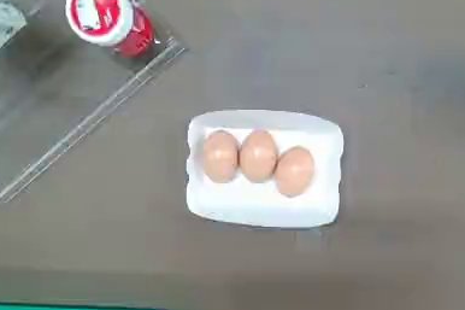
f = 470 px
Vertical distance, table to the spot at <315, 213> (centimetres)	3
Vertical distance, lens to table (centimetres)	55
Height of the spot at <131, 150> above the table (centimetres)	0
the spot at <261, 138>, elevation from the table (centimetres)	3
